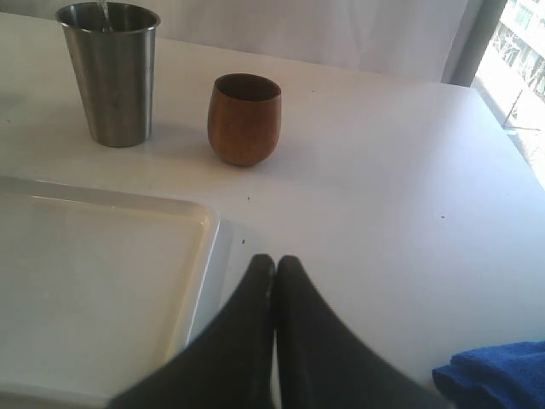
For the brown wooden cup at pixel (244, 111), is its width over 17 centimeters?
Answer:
No.
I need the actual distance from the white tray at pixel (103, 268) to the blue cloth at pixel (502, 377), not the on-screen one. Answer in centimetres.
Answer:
26.8
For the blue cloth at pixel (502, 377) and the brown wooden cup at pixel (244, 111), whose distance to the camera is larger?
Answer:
brown wooden cup
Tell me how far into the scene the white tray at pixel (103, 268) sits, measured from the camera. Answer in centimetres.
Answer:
31.2
